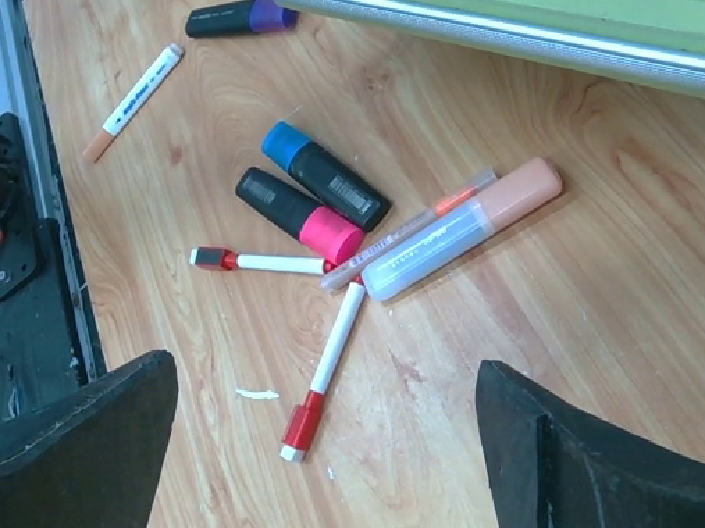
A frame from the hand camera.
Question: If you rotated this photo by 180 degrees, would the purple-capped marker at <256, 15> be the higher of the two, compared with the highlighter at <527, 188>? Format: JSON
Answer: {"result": "no"}

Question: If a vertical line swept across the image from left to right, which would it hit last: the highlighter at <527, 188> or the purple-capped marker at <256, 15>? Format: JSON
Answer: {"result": "the highlighter"}

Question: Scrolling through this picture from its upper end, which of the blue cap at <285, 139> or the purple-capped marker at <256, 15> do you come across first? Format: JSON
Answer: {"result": "the purple-capped marker"}

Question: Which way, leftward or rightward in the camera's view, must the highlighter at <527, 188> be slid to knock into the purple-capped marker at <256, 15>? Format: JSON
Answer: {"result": "leftward"}

